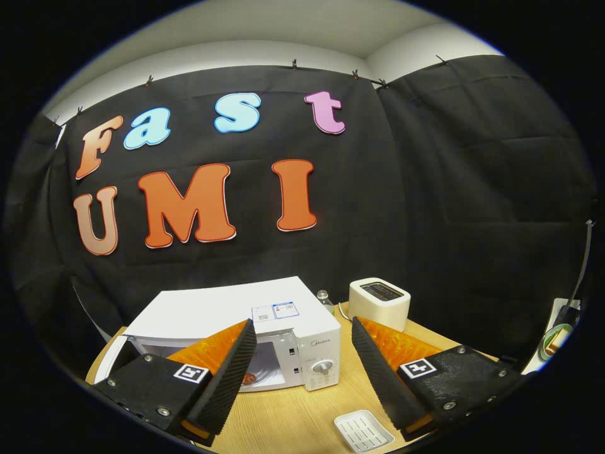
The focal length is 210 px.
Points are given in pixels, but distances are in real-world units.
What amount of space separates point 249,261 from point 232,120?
2.202ft

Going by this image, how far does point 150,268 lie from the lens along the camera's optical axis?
2.014 feet

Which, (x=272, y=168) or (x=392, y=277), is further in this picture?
(x=392, y=277)

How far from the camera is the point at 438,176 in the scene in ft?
2.54

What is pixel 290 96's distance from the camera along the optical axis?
777mm

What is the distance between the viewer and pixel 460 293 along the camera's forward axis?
678 millimetres

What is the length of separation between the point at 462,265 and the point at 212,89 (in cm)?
145.0

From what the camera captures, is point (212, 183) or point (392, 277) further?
point (392, 277)

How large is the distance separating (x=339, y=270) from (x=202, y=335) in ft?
2.30

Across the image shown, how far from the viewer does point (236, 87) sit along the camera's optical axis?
67.9 cm

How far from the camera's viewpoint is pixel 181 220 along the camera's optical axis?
0.65 metres

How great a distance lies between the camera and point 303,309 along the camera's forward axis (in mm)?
370

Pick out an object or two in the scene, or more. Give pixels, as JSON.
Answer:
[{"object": "white microwave", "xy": [247, 315]}]

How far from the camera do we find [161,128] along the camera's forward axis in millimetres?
585

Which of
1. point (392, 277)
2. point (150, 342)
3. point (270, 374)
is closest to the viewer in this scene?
point (150, 342)

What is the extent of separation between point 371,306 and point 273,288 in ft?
0.95

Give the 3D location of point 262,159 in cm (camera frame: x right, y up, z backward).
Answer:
(-15.8, 30.4, -75.1)

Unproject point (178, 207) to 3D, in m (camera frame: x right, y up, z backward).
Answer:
(-0.460, 0.084, -0.641)
